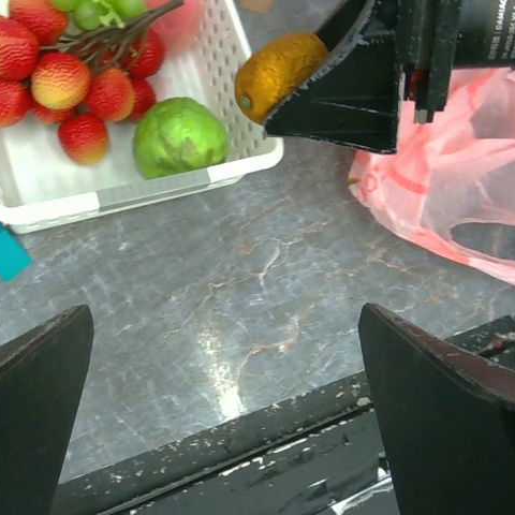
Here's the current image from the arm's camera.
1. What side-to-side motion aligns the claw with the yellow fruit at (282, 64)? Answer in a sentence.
Taken left-right from the claw, the yellow fruit at (282, 64) is located 3.2 cm right.
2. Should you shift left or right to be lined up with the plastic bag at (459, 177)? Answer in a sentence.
Relative to my fingers, the plastic bag at (459, 177) is on my right.
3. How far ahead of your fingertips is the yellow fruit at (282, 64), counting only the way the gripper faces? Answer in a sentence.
Measured along the approach axis, the fingertips are short of the yellow fruit at (282, 64) by 17.3 cm.
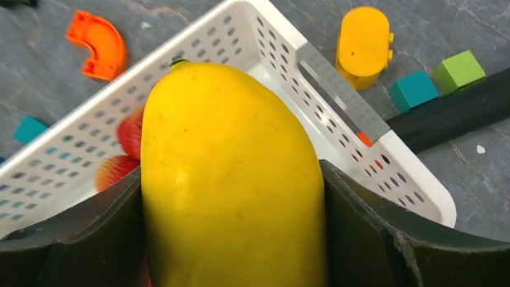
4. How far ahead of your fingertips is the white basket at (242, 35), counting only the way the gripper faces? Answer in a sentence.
Measured along the approach axis, the fingertips are short of the white basket at (242, 35) by 16.1 cm.
